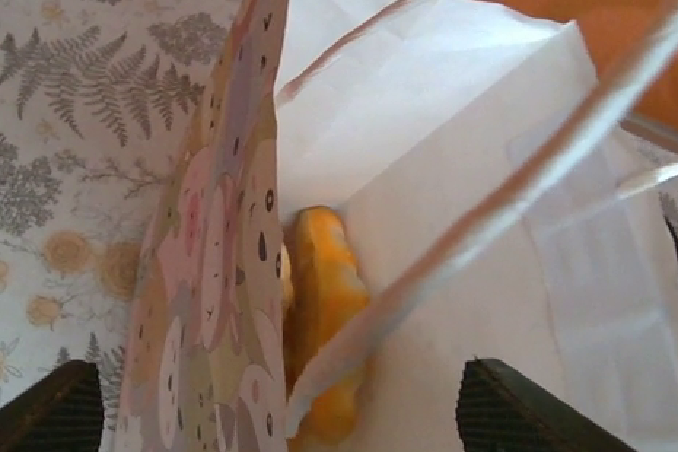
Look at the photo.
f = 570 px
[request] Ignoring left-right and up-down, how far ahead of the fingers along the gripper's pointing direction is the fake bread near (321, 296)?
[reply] 17.5 cm
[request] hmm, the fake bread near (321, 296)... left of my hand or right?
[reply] right
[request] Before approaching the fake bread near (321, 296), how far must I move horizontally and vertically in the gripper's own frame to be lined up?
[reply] right by 2.3 cm, down by 11.2 cm
